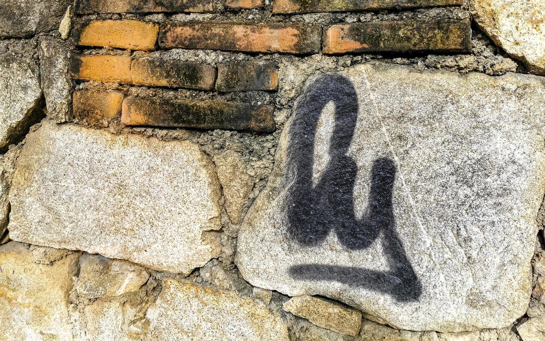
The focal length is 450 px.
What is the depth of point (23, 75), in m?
0.684
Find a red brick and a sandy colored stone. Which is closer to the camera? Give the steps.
Red brick: at (243, 36), depth ≈ 60.3 cm
Sandy colored stone: at (116, 197), depth ≈ 66.4 cm
Comparison: 60.3 < 66.4
Answer: red brick
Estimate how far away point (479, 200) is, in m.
0.541
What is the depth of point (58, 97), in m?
0.672
